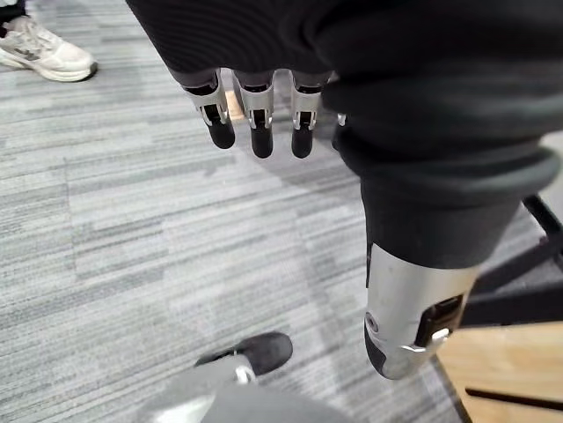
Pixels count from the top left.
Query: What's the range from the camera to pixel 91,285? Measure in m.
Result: 0.550 m
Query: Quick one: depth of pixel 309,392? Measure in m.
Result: 0.535 m
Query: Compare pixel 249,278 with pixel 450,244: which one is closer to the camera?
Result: Pixel 450,244
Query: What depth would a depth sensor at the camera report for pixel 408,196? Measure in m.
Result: 0.068 m
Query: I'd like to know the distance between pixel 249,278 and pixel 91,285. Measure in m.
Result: 0.325 m
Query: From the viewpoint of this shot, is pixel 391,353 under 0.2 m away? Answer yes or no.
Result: Yes
